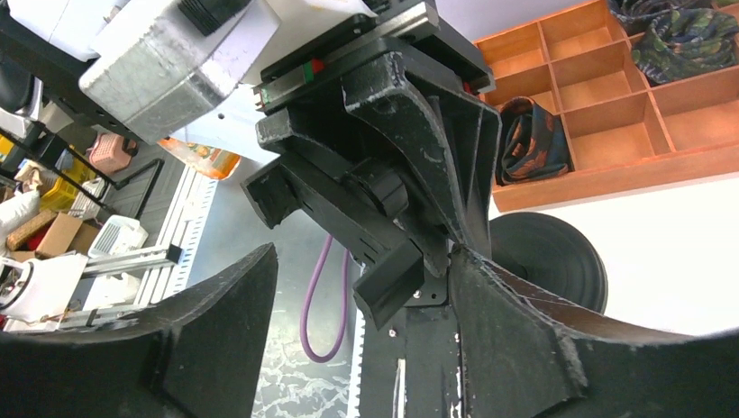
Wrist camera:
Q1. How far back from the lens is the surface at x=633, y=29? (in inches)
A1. 17.3 inches

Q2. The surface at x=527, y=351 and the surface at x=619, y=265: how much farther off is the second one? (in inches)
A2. 12.1 inches

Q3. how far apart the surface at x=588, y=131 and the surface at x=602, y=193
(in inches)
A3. 3.3 inches

